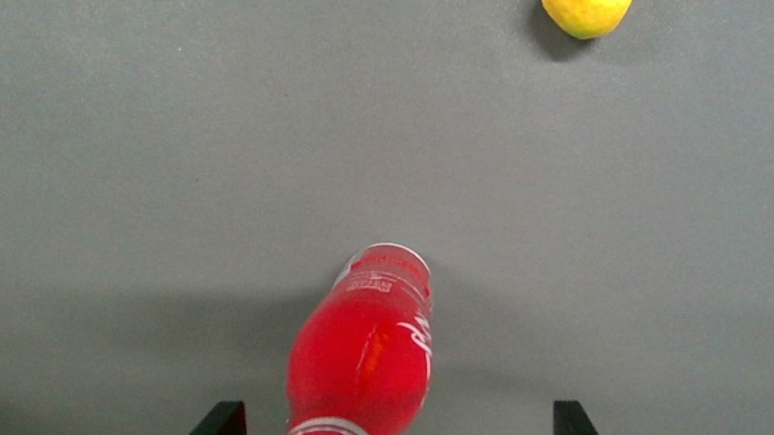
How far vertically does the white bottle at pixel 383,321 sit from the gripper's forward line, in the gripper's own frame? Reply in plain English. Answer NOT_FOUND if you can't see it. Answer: NOT_FOUND
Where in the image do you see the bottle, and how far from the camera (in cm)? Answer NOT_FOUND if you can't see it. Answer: 354,408, 13.3 cm
